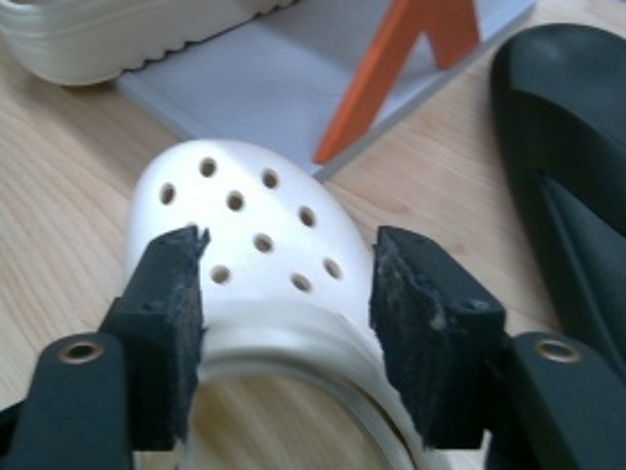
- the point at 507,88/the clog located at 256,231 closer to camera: The clog located at 256,231
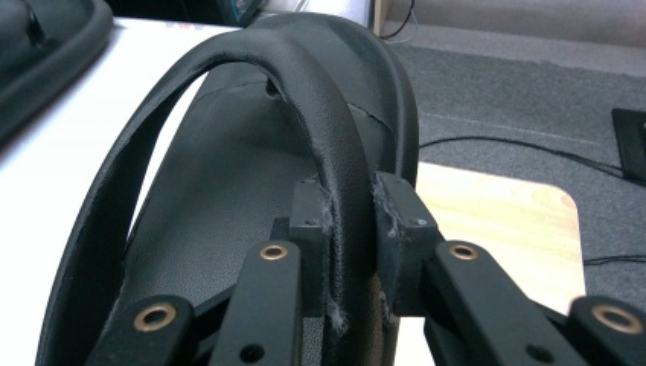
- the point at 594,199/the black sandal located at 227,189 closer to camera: The black sandal located at 227,189
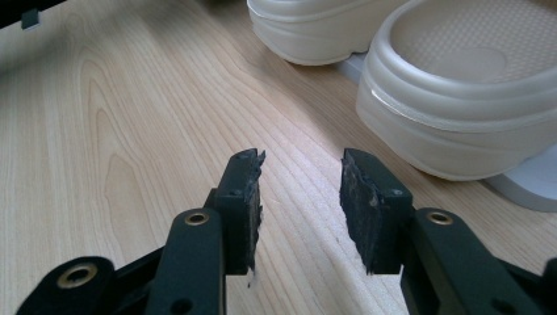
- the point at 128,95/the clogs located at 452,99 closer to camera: The clogs located at 452,99
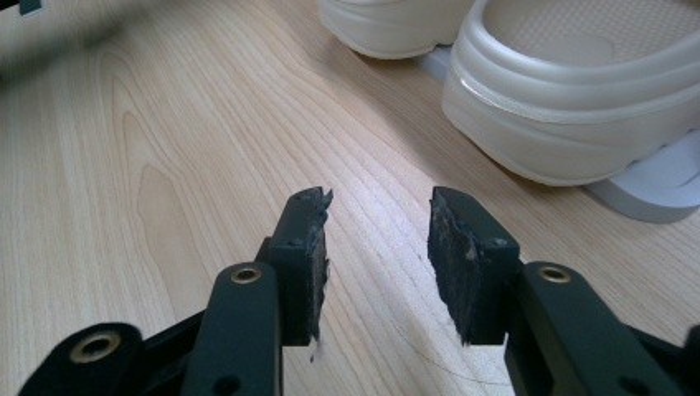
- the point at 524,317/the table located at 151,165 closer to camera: The point at 524,317
